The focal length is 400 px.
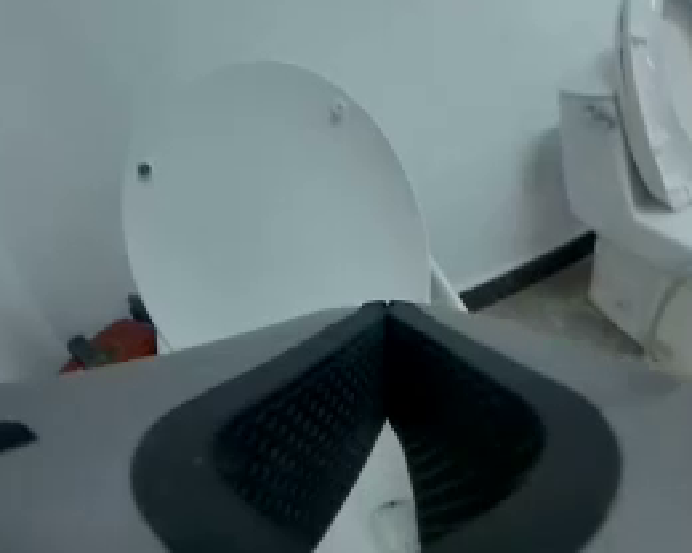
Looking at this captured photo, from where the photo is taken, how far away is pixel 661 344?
0.778 meters

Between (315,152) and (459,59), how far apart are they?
1.616 ft

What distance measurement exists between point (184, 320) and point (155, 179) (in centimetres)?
18.8

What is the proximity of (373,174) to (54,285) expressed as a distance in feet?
2.805

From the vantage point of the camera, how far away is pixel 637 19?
0.476 m

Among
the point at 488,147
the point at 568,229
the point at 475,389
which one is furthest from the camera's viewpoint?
the point at 568,229

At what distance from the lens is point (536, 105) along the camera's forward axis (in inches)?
33.44

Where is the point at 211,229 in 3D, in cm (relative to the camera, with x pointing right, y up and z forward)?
(-17.7, 5.5, 52.6)

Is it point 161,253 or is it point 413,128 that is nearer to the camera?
point 161,253

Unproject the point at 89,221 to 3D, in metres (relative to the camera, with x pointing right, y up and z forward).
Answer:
(-0.571, 0.085, 0.834)

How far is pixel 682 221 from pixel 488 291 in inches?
22.64

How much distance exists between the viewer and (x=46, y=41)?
61.1cm

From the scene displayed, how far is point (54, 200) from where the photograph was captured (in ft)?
2.611

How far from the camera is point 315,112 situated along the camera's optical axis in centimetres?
48.2

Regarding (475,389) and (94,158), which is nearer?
(475,389)

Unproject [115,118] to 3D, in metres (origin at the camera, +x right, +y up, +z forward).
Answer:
(-0.479, 0.286, 0.721)

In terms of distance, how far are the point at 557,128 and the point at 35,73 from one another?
1.226 metres

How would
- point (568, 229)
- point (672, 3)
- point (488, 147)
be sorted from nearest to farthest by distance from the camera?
point (672, 3)
point (488, 147)
point (568, 229)

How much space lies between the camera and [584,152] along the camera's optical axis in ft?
2.353

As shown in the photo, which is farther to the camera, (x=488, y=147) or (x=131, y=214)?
(x=488, y=147)

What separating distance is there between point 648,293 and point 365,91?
2.587 ft

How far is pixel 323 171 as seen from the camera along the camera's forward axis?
517 millimetres

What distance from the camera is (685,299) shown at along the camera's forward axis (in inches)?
26.44
